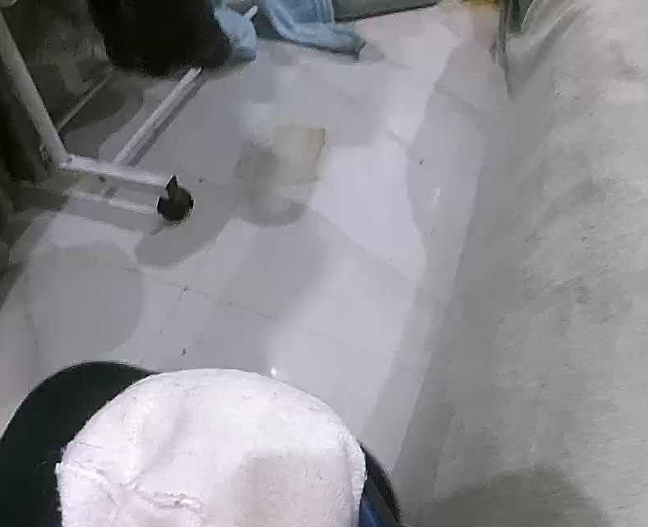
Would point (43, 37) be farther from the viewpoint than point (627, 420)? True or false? true
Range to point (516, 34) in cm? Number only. 63.5
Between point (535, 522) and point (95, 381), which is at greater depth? point (95, 381)
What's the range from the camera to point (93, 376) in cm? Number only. 25.0
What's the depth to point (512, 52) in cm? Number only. 63.0
